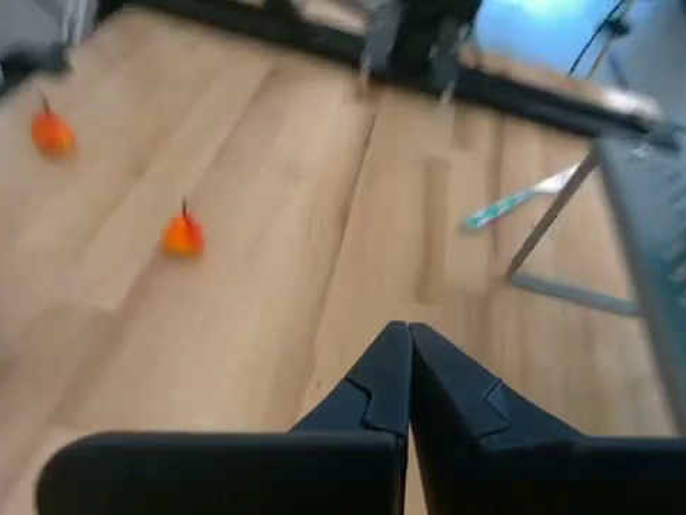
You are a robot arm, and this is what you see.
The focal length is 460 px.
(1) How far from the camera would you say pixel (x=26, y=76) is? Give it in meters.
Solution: 0.471 m
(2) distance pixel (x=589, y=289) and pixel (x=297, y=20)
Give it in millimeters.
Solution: 473 mm
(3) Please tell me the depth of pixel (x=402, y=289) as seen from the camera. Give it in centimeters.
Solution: 38.3 cm
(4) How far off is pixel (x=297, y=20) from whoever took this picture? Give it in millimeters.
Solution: 596 mm
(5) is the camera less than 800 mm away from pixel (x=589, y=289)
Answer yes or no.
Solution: yes
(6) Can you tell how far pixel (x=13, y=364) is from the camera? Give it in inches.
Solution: 11.6 in
